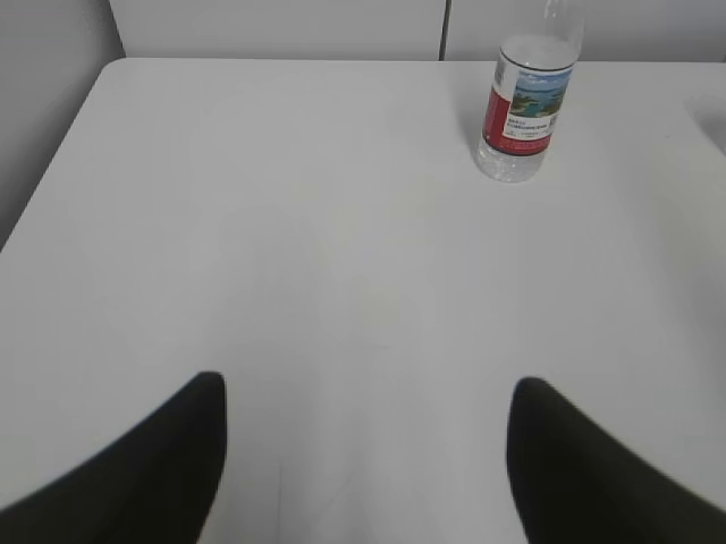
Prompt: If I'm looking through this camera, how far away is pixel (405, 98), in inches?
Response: 26.1 in.

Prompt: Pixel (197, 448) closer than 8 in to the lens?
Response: Yep.

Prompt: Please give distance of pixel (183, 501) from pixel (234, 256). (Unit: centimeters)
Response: 41.6 cm.

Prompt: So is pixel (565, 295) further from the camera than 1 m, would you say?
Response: Nope.

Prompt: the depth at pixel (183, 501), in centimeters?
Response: 7.4 cm.

